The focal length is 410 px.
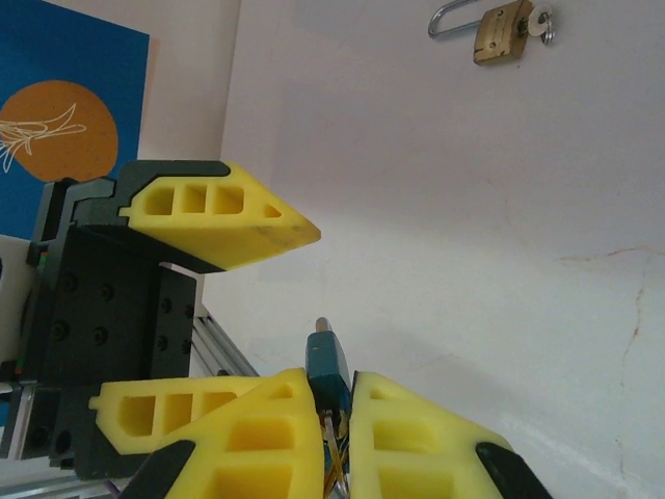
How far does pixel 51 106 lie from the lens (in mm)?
628

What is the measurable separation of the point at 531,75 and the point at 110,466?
25.4 centimetres

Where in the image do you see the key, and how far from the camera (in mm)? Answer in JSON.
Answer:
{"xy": [538, 23], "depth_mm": 213}

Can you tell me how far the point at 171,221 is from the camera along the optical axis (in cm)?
13.8

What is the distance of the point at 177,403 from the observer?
121 millimetres

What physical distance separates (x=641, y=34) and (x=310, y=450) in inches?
8.61

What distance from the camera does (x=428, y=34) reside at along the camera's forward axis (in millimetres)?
287

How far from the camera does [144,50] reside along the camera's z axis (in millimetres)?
677

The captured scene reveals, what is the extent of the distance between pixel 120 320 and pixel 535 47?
24.3 centimetres

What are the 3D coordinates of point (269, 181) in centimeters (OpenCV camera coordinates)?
(-7.7, -8.7, 52.0)

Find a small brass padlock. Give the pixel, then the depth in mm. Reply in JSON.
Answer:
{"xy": [502, 31], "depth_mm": 222}

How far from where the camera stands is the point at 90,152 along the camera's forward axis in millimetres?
662

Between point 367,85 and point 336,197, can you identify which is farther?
point 336,197

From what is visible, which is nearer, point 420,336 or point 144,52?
point 420,336

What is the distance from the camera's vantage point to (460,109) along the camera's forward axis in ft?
0.854

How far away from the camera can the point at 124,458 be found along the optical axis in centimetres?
11.6

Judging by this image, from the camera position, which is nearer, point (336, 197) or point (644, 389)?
point (644, 389)

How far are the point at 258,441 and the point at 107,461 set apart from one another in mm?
71

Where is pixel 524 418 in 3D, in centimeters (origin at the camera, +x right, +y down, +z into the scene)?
(10.0, 8.7, 20.8)
